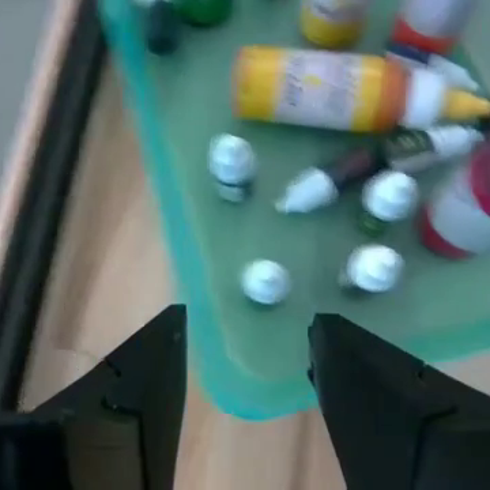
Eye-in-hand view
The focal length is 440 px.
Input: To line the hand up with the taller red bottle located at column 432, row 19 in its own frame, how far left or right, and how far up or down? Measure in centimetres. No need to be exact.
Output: right 10cm / up 9cm
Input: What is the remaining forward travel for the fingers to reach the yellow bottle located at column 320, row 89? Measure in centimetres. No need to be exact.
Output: 12cm
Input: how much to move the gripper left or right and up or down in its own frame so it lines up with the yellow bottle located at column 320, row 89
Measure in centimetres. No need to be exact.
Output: right 4cm / up 6cm
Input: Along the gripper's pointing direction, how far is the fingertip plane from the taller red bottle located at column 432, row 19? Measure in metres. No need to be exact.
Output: 0.14m
